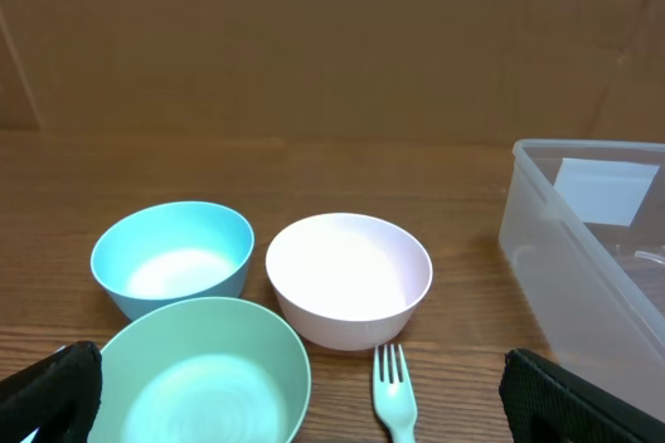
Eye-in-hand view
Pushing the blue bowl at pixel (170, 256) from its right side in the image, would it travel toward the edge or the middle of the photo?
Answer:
the edge
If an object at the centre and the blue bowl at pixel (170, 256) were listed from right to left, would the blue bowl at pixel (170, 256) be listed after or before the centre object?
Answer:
after
